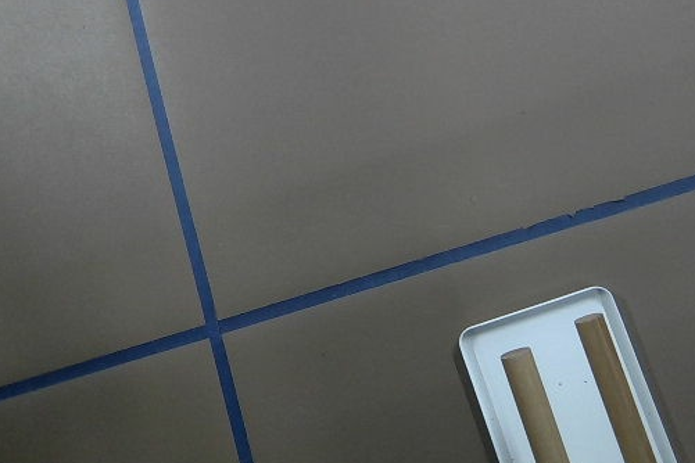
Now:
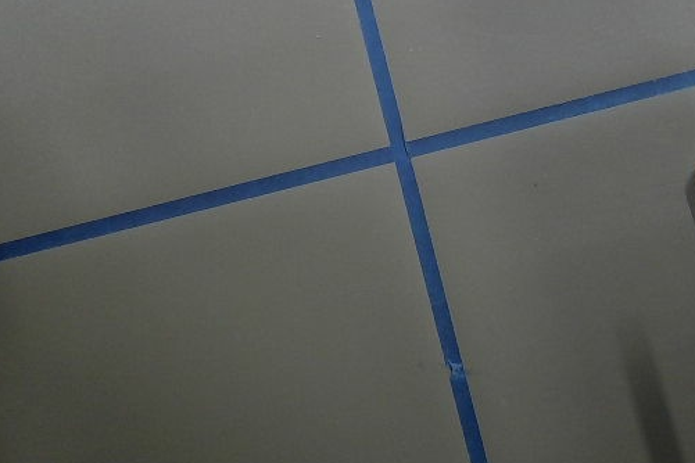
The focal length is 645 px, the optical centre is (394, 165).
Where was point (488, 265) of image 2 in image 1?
[286, 426]
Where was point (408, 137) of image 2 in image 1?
[219, 317]
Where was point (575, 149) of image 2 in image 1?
[355, 322]
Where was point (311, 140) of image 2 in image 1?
[144, 322]
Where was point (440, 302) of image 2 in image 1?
[246, 460]
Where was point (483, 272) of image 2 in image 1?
[281, 433]
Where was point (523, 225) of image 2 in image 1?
[314, 390]
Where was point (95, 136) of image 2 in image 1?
out of view
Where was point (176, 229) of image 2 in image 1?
[43, 398]
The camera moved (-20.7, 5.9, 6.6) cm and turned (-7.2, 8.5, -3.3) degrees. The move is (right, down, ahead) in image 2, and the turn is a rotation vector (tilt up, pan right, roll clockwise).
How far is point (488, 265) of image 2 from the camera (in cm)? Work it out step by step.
Same point in image 1: (286, 426)
Lens distortion: small
Without the rotation = (286, 426) rotated by (7.2, -8.5, 3.3) degrees = (178, 334)
Parallax in x = 178 - 488 = -310 px
Pixels from centre = 178 - 394 = -216 px
Depth = (focal length * move right - pixels from centre * move ahead) / parallax = (645 * (-20.7) - (-216) * 6.6) / (-310) = (-13351.5 - (-1425.6)) / (-310) = -11925.9 / (-310) = 38.5 cm
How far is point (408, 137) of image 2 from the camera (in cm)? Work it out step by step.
Same point in image 1: (219, 317)
Lens distortion: small
Without the rotation = (219, 317) rotated by (7.2, -8.5, 3.3) degrees = (109, 226)
Parallax in x = 109 - 408 = -299 px
Pixels from centre = 109 - 394 = -285 px
Depth = (focal length * move right - pixels from centre * move ahead) / parallax = (645 * (-20.7) - (-285) * 6.6) / (-299) = (-13351.5 - (-1881)) / (-299) = -11470.5 / (-299) = 38.4 cm
